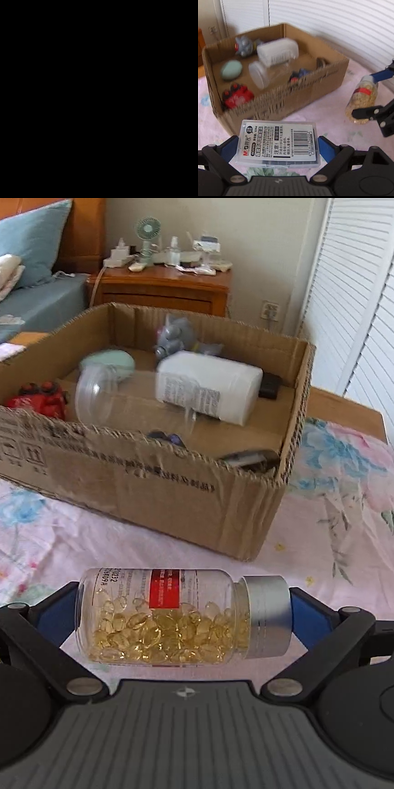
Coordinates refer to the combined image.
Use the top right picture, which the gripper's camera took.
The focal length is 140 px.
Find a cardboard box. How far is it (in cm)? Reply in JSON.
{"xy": [280, 108], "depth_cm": 22.2}
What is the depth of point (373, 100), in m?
0.190
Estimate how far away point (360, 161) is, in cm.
8.2
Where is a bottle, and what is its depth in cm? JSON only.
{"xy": [363, 98], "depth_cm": 18.8}
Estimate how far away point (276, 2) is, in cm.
58.2
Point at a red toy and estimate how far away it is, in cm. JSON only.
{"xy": [236, 97], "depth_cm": 22.7}
